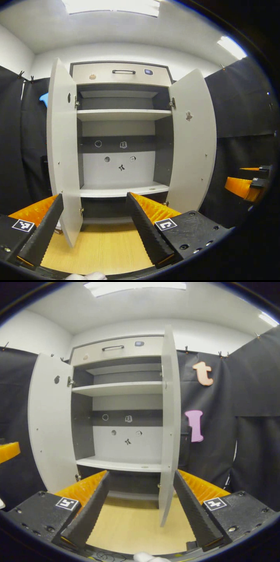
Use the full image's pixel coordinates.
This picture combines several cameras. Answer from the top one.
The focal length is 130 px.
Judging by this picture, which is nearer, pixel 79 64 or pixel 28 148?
pixel 79 64

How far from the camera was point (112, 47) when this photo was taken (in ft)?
4.481

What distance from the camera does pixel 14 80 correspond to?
499 mm

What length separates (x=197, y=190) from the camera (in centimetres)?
40.2

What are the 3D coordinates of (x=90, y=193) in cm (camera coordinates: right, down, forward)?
(-23.1, 30.7, 53.5)

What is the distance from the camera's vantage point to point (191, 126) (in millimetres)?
464

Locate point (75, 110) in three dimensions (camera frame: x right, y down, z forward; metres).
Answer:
(-0.262, -0.144, 0.454)

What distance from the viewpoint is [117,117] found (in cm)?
64.9

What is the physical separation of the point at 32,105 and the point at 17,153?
0.497 metres

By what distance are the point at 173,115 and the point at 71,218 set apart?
65.5 centimetres

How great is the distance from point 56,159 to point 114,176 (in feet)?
1.934

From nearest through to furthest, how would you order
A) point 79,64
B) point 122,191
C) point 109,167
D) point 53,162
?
point 53,162
point 79,64
point 122,191
point 109,167

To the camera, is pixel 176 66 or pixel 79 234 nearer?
pixel 79 234

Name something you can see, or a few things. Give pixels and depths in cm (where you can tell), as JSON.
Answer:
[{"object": "dark handle", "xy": [123, 71], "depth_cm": 52.3}, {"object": "pale grey shoe cabinet", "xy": [121, 116]}, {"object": "book", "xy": [59, 227]}]

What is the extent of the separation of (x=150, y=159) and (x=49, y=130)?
71.4 cm

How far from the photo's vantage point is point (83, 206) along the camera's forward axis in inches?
22.25

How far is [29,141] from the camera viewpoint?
2.281ft

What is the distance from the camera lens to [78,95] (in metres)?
0.528
